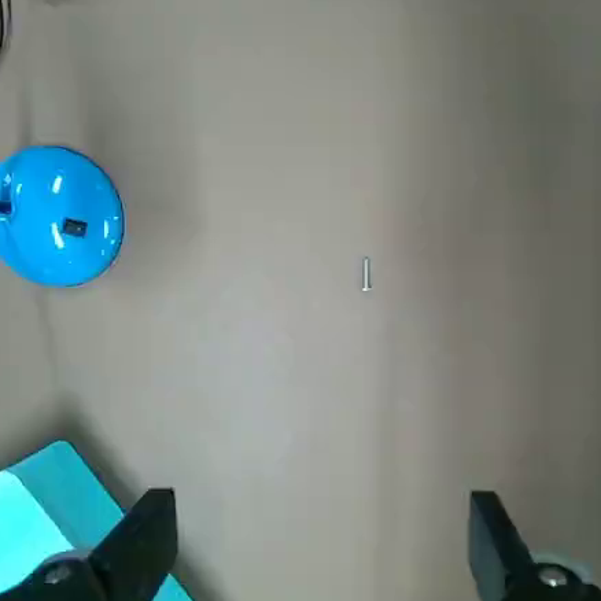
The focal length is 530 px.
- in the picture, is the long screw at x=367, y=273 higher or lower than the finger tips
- higher
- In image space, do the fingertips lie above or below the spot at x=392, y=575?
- above
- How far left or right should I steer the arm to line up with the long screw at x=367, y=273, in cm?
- right 1.5 centimeters
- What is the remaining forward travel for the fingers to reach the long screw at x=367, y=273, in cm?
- 41.1 centimeters
